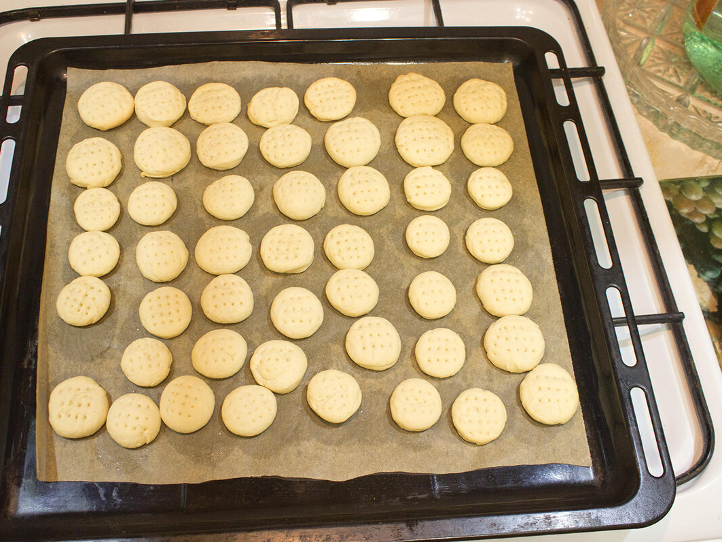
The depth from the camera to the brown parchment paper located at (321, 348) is 48.3 cm.
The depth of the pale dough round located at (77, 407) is 45.0 cm.
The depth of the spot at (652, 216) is 52.9 cm.
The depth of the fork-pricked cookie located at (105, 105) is 52.6 cm.
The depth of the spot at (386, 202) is 51.9 cm.
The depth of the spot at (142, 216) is 50.3 cm.
